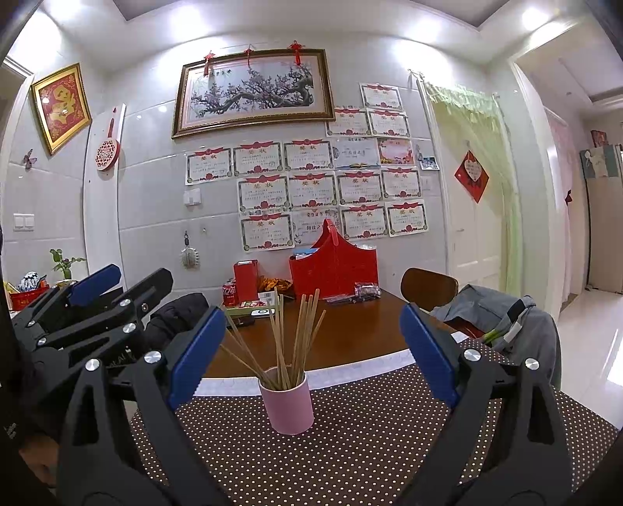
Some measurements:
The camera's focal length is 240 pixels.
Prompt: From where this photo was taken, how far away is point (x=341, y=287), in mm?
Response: From the lens, point (x=341, y=287) is about 1095 millimeters away.

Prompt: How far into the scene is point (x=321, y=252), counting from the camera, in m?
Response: Point (x=321, y=252) appears at a camera distance of 1.071 meters.

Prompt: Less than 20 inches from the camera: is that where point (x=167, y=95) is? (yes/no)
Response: no

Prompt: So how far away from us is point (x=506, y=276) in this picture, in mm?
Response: From the lens, point (x=506, y=276) is about 1545 millimeters away.

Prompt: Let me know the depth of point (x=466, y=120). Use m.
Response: Along the camera's viewing axis, point (x=466, y=120) is 1.375 meters out.

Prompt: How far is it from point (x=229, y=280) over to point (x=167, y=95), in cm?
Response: The 3D distance between point (x=229, y=280) and point (x=167, y=95) comes to 123.9 centimeters.

